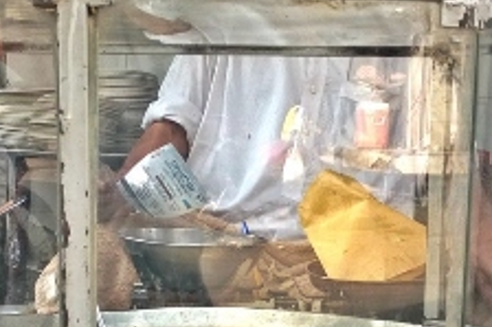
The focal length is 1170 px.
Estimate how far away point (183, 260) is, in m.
1.91
